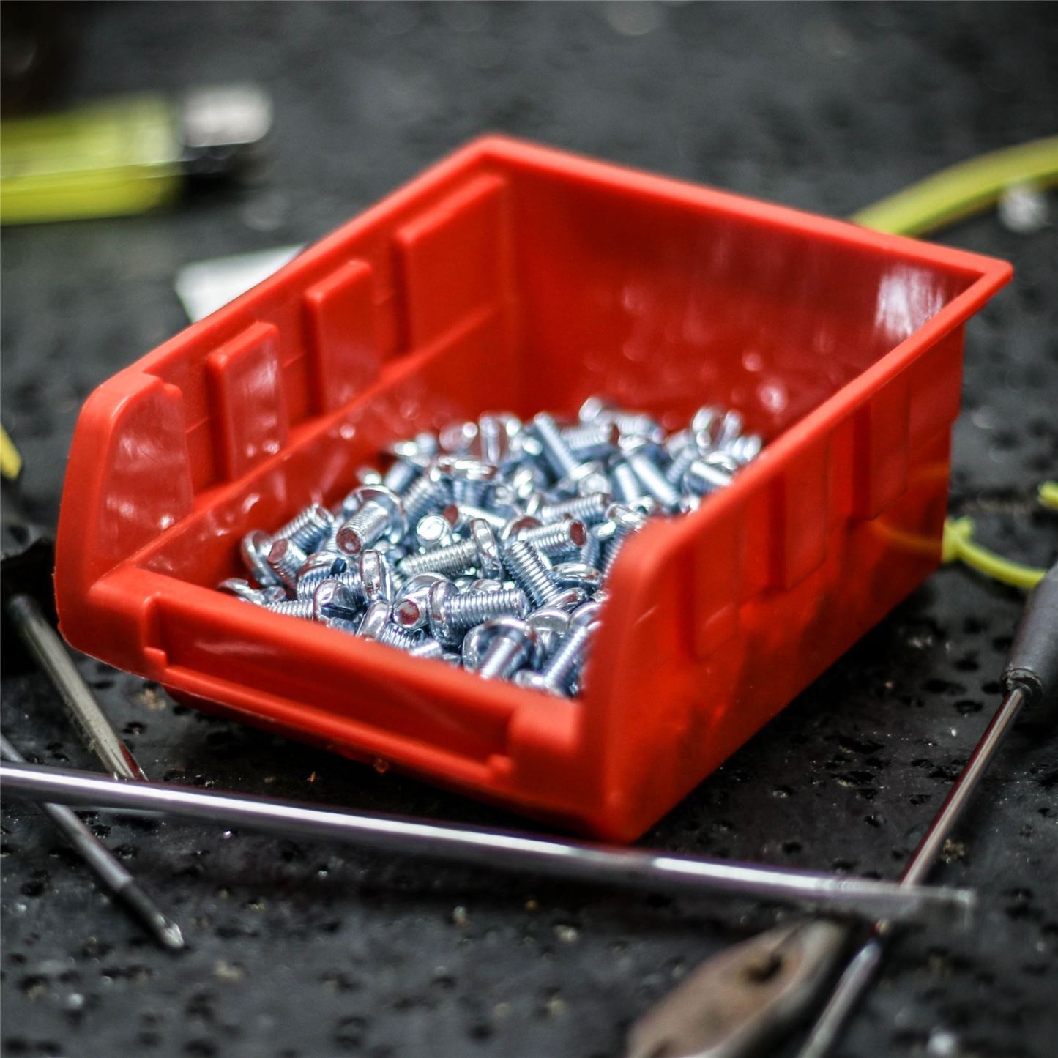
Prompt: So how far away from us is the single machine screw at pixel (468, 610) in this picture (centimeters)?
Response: 40.7 cm

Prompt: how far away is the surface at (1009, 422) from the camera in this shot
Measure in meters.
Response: 0.496 m

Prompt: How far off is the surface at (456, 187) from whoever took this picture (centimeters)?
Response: 46.5 cm

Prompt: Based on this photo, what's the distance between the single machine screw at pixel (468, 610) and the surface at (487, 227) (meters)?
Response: 0.094 m

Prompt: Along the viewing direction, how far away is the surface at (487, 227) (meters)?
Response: 0.470 m

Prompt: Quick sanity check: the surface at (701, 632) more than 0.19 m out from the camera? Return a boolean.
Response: True

